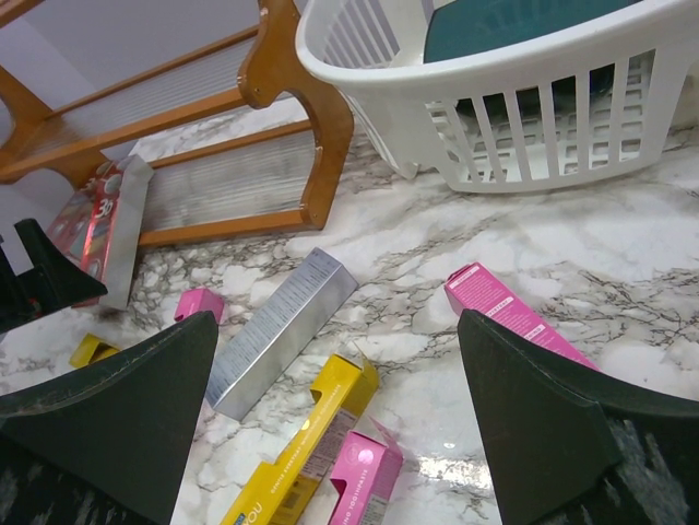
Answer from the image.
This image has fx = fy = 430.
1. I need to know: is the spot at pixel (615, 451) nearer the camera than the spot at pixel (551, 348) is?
Yes
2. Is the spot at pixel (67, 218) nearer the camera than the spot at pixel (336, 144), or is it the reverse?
The spot at pixel (336, 144), it seems.
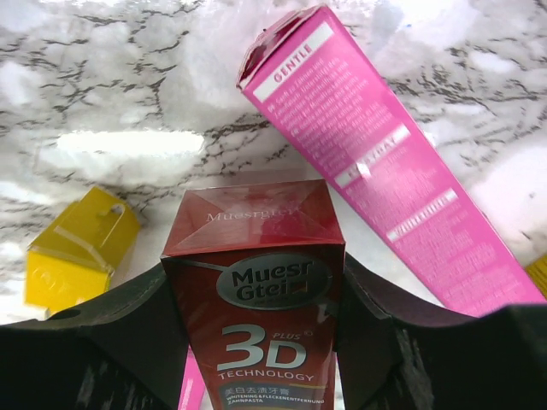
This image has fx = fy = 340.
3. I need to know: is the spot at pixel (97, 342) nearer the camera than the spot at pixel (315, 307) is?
Yes
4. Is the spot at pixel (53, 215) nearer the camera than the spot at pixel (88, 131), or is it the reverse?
The spot at pixel (88, 131), it seems.
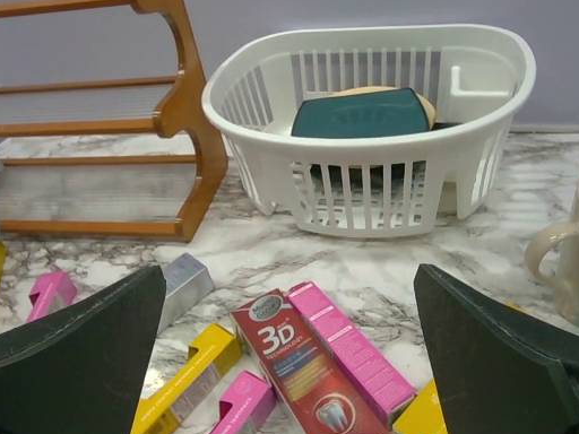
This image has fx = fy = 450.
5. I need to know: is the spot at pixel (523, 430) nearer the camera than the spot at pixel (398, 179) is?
Yes
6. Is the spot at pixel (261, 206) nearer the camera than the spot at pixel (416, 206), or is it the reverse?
The spot at pixel (416, 206), it seems.
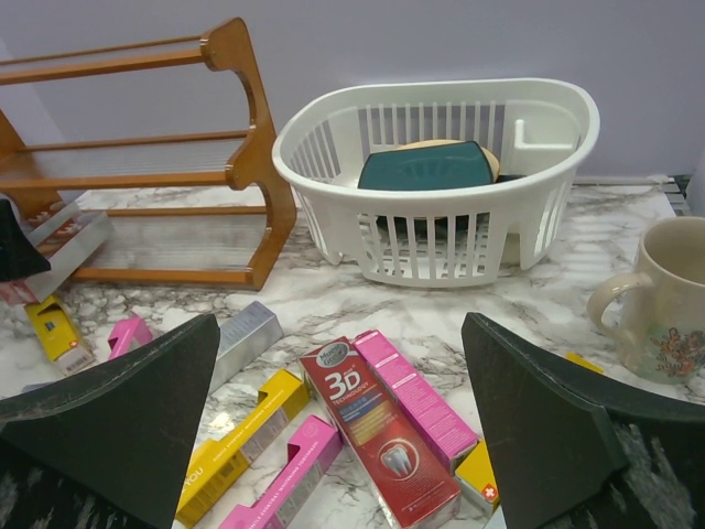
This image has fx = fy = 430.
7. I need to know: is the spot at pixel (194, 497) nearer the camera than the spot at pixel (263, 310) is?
Yes
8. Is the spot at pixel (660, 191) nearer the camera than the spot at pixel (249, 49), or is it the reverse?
The spot at pixel (249, 49), it seems.
